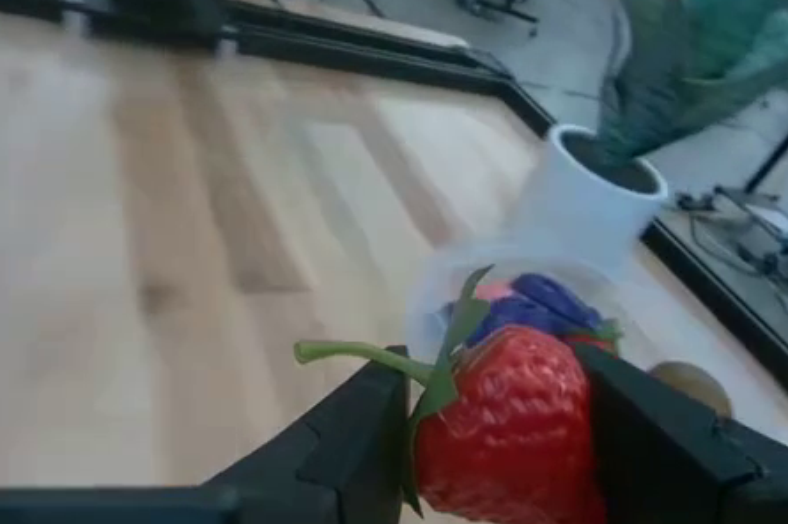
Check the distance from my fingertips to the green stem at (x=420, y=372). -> That's about 1.8 centimeters.
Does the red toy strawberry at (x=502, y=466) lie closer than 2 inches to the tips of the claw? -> yes
